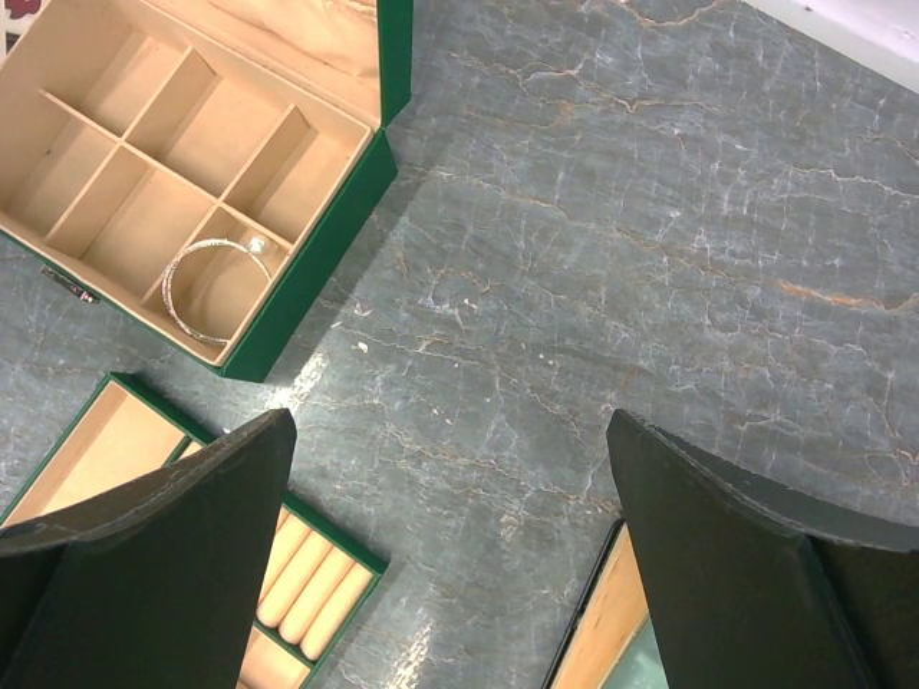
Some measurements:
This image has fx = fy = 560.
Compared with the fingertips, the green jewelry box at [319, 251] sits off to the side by 80 mm to the left.
